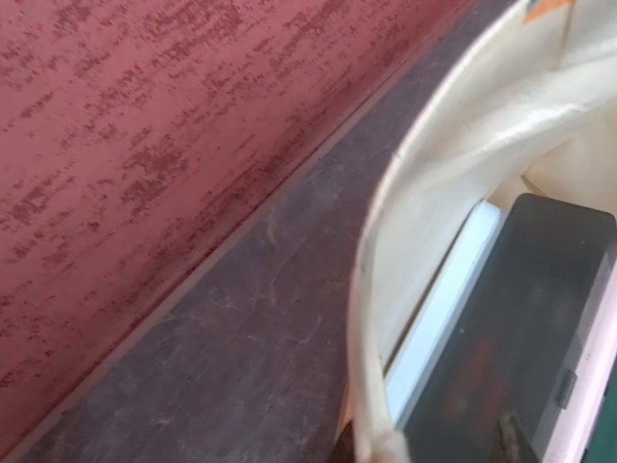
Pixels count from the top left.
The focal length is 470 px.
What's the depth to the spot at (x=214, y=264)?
22.5 inches.
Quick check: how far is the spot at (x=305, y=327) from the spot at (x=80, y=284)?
8.7 inches.
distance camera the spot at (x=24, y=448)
22.4 inches.
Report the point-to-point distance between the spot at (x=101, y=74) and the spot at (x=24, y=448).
14.2 inches.
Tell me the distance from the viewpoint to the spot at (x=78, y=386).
23.2 inches.
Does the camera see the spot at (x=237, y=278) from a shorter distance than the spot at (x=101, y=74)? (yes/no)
No.
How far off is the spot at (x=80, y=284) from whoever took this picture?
20.9 inches.
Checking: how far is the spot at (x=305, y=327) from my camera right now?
19.1 inches.
